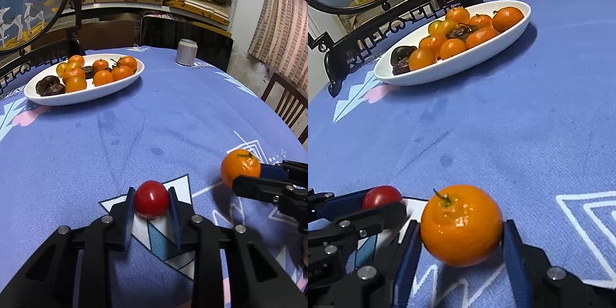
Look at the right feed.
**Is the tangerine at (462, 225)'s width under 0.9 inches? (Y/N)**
N

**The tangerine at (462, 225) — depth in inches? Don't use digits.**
four inches

